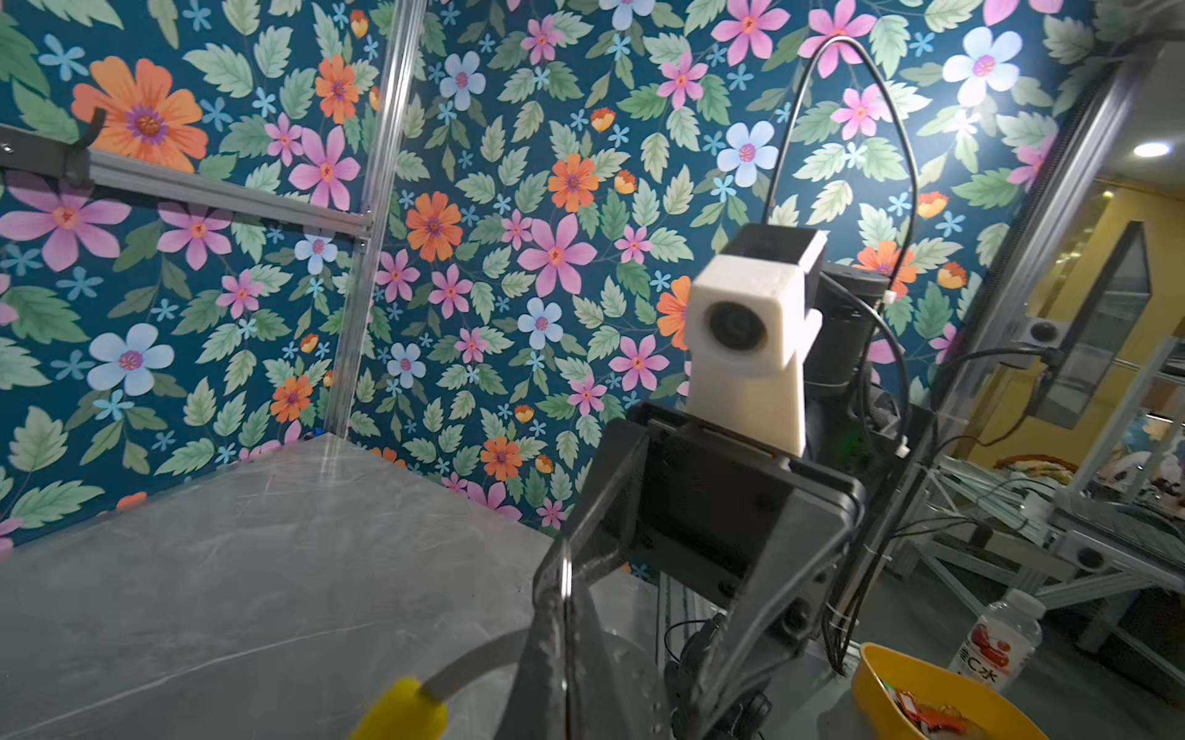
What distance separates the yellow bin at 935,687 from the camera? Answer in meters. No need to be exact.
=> It's about 0.63 meters away.
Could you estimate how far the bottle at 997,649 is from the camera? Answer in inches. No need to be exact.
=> Looks like 26 inches.
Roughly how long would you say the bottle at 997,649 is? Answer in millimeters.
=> That's around 153 millimeters.
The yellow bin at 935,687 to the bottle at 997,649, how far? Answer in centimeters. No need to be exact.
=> approx 13 centimeters
